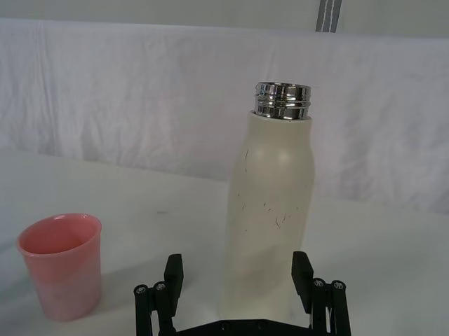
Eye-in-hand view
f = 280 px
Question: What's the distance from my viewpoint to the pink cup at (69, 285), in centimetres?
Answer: about 24.5 cm

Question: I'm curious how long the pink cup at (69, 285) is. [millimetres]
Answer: about 99 mm

